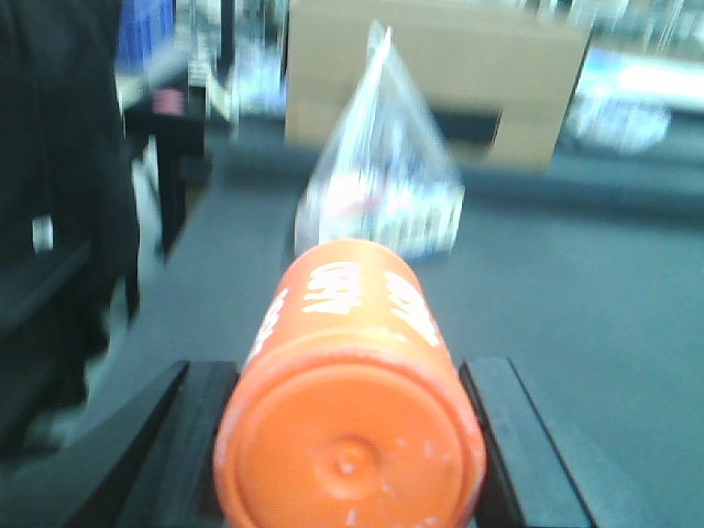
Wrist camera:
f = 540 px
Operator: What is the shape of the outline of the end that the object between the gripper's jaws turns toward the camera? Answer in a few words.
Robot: Round, like a circle
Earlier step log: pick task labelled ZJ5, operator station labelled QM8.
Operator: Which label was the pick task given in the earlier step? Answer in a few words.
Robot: ZJ5
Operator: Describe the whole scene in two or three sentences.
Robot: A gripper with dark jaws holds an orange cylindrical object with white lettering above a dark tabletop. Behind it on the table is a clear plastic bag with something inside, and a cardboard box stands farther back. Dark fabric and a chair-like shape are at the left, and the background is blurry.
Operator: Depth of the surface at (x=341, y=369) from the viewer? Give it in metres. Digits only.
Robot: 0.083
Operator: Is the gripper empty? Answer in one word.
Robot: No
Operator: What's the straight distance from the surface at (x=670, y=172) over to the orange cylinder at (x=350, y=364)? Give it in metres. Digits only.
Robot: 1.199
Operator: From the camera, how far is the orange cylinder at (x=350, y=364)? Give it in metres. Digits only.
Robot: 0.083
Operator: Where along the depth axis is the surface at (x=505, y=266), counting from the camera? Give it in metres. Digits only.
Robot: 0.803
